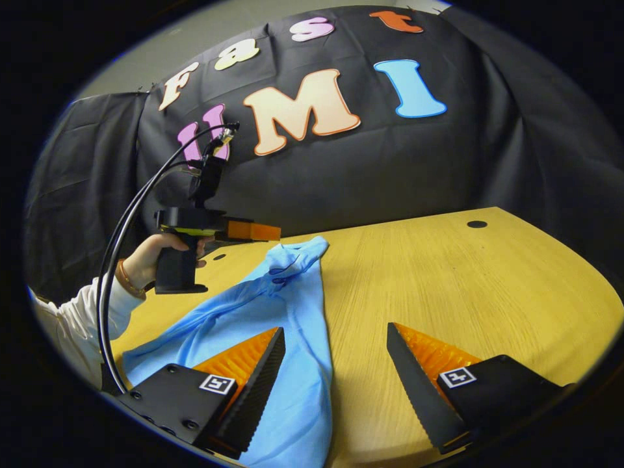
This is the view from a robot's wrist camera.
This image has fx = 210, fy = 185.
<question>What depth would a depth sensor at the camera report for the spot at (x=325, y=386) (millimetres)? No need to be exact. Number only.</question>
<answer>148</answer>
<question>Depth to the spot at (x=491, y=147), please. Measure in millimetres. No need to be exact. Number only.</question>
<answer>417</answer>
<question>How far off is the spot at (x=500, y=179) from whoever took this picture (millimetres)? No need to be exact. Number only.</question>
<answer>445</answer>
